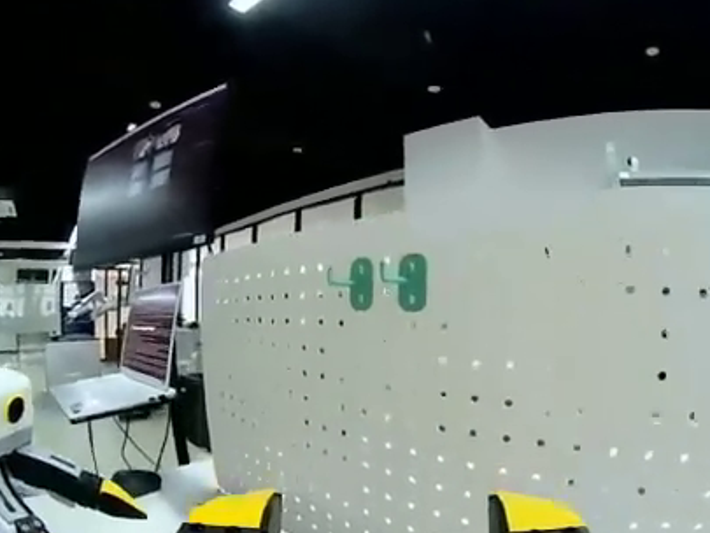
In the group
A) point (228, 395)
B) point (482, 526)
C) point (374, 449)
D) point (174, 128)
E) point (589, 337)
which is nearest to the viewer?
point (589, 337)

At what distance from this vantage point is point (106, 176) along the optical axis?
840 mm

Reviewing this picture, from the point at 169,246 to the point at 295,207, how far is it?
4046 millimetres

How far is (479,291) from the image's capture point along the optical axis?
0.25 metres

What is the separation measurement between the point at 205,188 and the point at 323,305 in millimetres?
452

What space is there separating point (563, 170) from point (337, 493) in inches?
108.53

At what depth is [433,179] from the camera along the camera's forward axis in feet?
9.81

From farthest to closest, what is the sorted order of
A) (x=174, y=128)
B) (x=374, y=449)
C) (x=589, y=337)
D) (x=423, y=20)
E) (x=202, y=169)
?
(x=423, y=20) → (x=174, y=128) → (x=202, y=169) → (x=374, y=449) → (x=589, y=337)

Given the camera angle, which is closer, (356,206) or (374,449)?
(374,449)

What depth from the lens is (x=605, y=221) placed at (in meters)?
0.19

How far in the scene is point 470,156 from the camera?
2.82 meters

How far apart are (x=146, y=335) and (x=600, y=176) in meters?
2.78

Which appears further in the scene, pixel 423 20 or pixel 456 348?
pixel 423 20

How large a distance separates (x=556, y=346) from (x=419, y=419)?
122 mm

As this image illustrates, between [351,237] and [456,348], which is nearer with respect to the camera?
[456,348]

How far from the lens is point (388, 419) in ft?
0.94

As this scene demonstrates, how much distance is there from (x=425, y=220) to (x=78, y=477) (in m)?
0.36

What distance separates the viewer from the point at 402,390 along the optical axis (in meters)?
0.28

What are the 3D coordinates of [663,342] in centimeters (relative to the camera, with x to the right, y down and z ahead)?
(18.2, 3.8, 16.0)

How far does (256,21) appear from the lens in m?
2.07

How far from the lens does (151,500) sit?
1.411 ft

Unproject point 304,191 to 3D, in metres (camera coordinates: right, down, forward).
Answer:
(-0.628, -0.930, 4.512)

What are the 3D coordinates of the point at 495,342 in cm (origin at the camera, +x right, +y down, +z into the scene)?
(9.5, 5.0, 23.4)
